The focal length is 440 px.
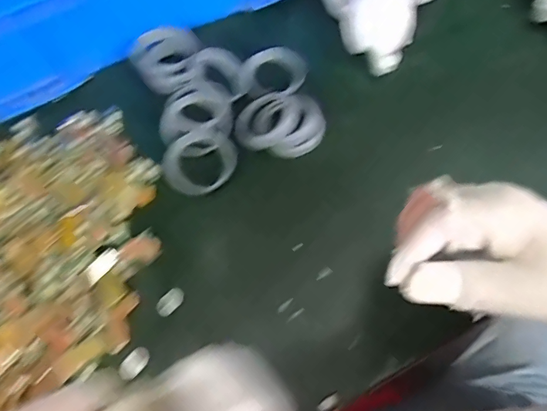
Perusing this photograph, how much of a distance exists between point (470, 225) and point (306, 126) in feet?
0.707

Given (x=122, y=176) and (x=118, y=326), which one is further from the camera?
(x=122, y=176)

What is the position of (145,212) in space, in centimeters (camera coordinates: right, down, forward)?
(-11.7, 0.7, 40.3)

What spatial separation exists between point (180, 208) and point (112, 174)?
0.078 meters

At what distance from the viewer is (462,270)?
0.808 feet

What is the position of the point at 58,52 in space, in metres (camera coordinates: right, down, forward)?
(-0.213, -0.152, 0.436)

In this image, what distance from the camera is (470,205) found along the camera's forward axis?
0.247 metres

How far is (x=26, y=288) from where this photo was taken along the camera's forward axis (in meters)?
0.372

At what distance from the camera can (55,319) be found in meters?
0.366

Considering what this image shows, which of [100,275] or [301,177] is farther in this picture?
[301,177]

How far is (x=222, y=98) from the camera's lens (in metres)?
0.445

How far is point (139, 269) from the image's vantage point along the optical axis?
38.3 cm

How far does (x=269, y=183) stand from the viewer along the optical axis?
16.65 inches

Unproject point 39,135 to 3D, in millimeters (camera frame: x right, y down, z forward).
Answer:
(-247, -74, 464)

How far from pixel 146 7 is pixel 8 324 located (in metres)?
0.327

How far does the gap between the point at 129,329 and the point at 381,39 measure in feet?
1.177

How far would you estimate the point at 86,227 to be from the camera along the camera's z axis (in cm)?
39.8

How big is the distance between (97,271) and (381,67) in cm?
33.7

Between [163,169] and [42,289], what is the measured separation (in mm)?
146

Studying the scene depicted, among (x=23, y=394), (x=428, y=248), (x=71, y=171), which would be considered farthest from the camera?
(x=71, y=171)

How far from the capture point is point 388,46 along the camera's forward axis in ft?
1.434

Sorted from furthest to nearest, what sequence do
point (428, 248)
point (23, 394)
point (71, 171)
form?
point (71, 171) → point (23, 394) → point (428, 248)
